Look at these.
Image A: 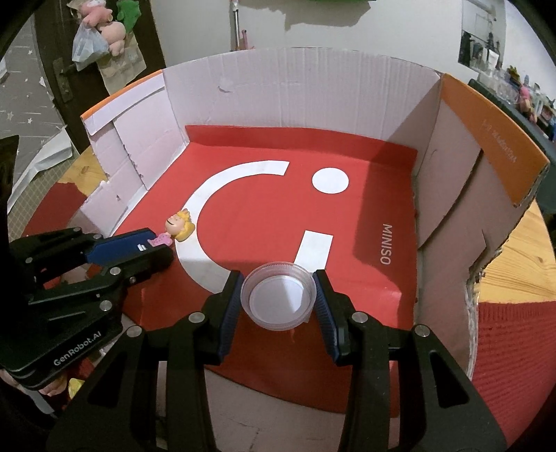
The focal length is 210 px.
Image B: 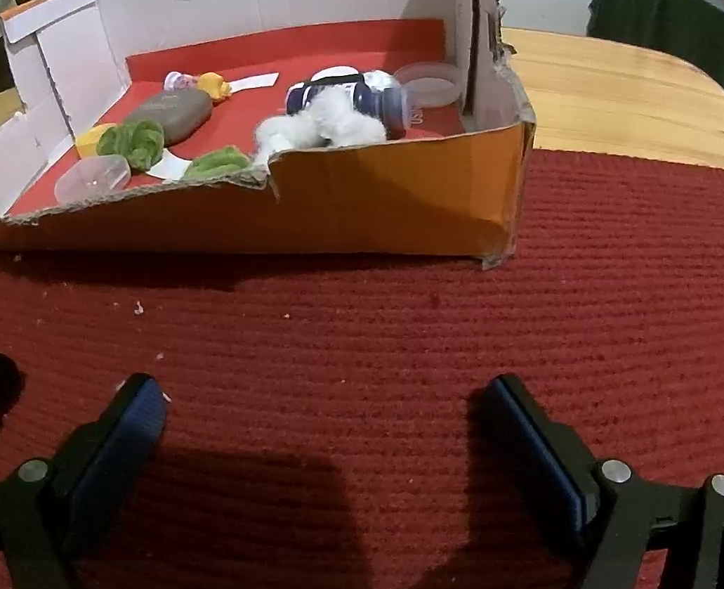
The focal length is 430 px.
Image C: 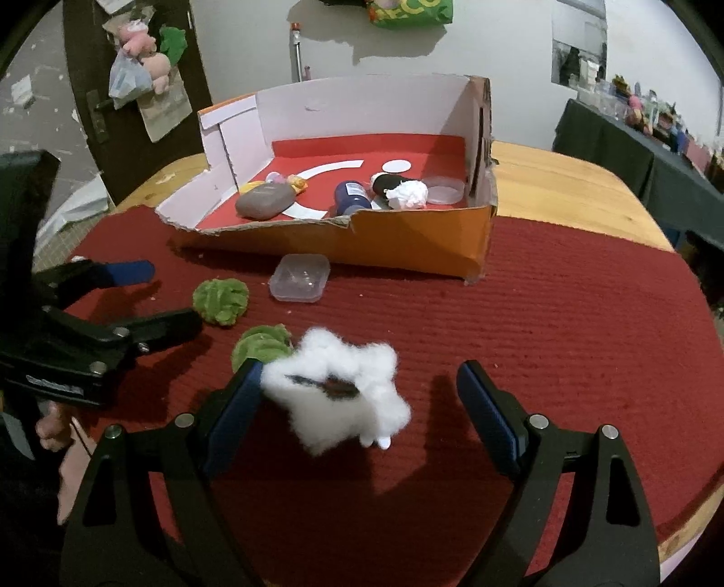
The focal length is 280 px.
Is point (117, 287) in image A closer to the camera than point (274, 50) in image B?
Yes
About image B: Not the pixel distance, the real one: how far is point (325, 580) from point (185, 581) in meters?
0.037 meters
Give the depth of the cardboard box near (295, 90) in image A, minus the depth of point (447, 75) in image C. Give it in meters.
-0.064 meters
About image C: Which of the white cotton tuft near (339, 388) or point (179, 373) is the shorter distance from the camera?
The white cotton tuft near (339, 388)
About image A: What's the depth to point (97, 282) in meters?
0.080 meters
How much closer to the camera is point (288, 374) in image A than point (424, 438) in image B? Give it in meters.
0.023 meters
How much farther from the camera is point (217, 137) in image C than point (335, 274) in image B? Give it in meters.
0.101 meters
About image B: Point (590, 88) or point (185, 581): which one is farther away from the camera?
Point (590, 88)
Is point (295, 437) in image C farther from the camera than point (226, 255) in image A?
No
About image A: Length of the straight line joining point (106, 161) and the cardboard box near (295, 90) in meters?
0.188 meters
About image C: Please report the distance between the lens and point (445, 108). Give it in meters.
0.256 meters
